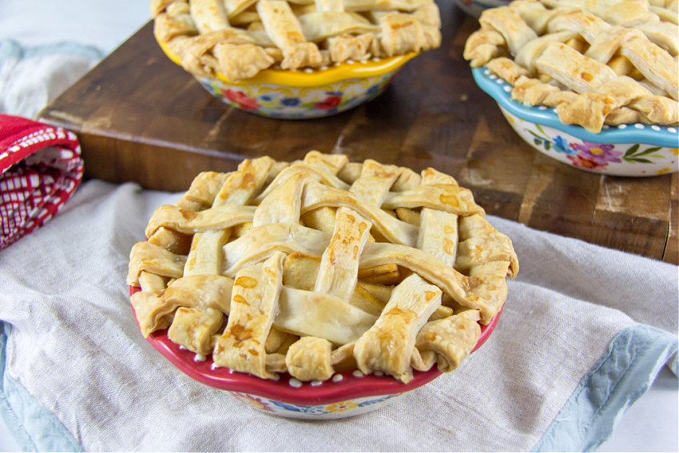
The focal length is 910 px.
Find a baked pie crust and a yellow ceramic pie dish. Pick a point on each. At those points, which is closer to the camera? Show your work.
Baked pie crust: at (323, 269), depth ~ 38.6 cm
Yellow ceramic pie dish: at (305, 88), depth ~ 53.3 cm
Compare the depths: 38.6 < 53.3
Closer: baked pie crust
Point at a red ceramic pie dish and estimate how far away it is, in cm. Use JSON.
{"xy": [293, 389], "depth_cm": 36.1}
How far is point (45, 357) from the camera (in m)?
0.446
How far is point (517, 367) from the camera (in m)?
0.448
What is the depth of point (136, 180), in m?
0.600
